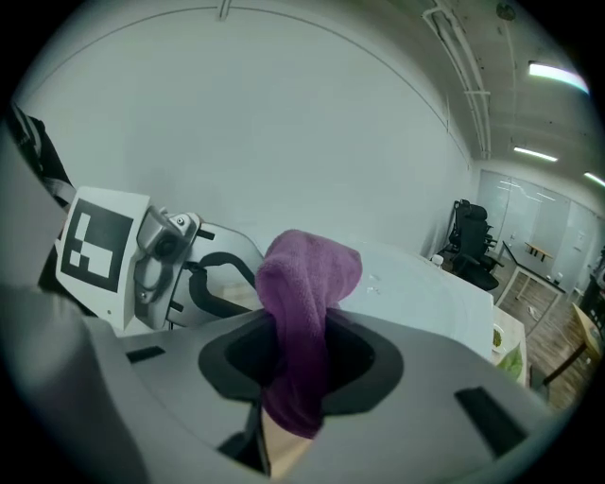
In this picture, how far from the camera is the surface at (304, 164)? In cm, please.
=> 61.1 cm
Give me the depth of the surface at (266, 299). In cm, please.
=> 8.7 cm
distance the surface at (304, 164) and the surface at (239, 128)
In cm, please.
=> 31.8 cm
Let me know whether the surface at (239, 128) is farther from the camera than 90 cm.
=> no
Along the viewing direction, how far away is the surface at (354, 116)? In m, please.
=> 0.616 m
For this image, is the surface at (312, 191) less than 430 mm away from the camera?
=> no
